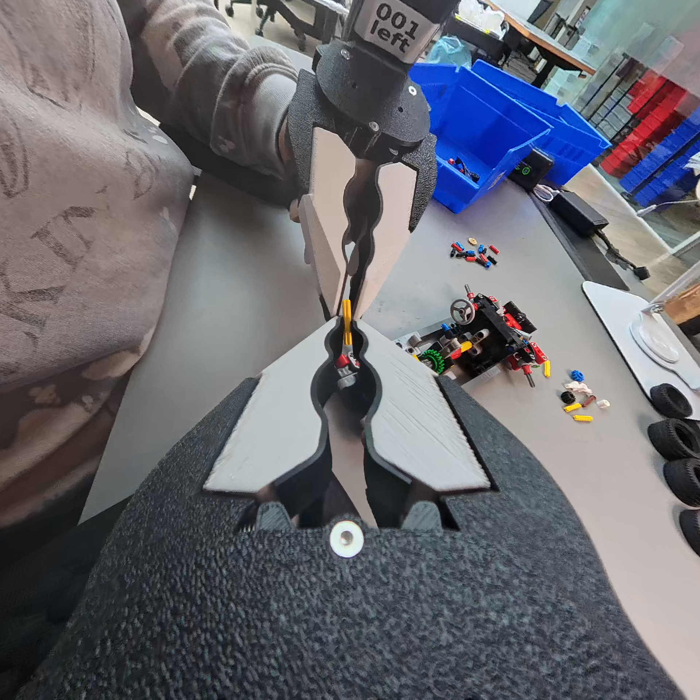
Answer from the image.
What is the depth value of the spot at pixel (409, 194)?
(1) 17 cm
(2) 9 cm
(3) 5 cm
(4) 32 cm

1

Figure out whether the spot at pixel (39, 310) or the spot at pixel (530, 64) is nearer the camera.
(1) the spot at pixel (39, 310)
(2) the spot at pixel (530, 64)

1

camera to the spot at pixel (86, 171) longer than camera to the spot at pixel (644, 53)?
(1) No
(2) Yes

1

Tell me how far into the scene the spot at pixel (94, 77) sits, measured from the camera.
(1) 17 cm
(2) 9 cm

1

Between the spot at pixel (530, 64) and the spot at pixel (480, 376), how far is it?
(1) 704 cm
(2) 2260 cm
(3) 1261 cm

1

Not the pixel distance, the real one: how far is the spot at pixel (94, 77) from the spot at pixel (409, 194)?
(1) 19 cm
(2) 6 cm
(3) 34 cm
(4) 11 cm

1

